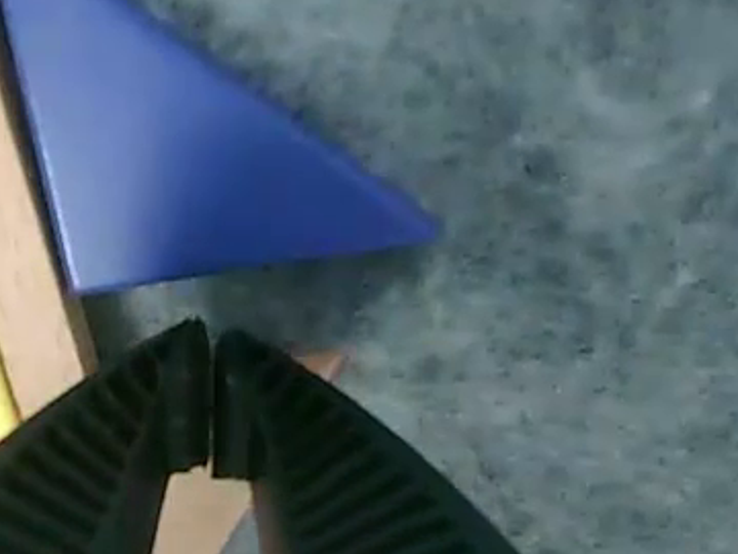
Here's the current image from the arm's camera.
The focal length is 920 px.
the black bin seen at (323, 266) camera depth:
No black bin in this image.
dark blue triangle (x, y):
(156, 159)
